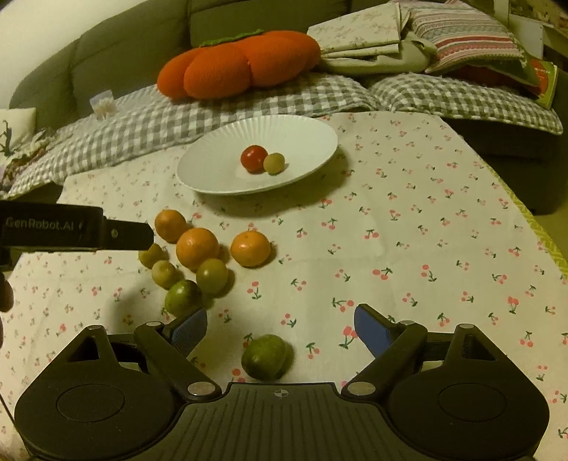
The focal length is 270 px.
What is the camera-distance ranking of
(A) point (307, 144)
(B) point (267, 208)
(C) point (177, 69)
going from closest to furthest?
(B) point (267, 208) → (A) point (307, 144) → (C) point (177, 69)

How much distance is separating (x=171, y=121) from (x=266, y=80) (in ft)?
0.649

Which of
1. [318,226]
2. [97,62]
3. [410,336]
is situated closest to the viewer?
[410,336]

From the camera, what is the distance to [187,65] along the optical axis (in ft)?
1.427

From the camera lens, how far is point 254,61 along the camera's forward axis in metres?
0.421

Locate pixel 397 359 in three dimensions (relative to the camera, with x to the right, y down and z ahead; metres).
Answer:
(0.032, 0.036, 0.067)

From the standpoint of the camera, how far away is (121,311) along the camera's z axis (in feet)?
0.748

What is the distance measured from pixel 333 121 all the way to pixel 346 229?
0.802 feet

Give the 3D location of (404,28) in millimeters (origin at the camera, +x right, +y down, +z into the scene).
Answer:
(310, -531, 514)

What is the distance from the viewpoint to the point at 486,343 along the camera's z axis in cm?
6.6

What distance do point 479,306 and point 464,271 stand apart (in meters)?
0.038

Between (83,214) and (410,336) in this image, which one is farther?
(83,214)

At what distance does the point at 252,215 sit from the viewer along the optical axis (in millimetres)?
302

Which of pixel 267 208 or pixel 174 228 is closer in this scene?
pixel 174 228

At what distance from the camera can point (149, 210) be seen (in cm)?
33.9

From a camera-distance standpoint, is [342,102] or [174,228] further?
[342,102]

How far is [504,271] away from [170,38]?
1.134 meters

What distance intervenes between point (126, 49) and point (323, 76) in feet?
2.702

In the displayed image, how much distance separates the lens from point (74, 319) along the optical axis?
0.740ft

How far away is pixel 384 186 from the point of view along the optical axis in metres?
0.307

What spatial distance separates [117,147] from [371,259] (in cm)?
52.5

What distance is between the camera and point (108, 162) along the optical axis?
1.565 feet

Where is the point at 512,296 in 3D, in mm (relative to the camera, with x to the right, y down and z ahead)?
(205, 56, 175)
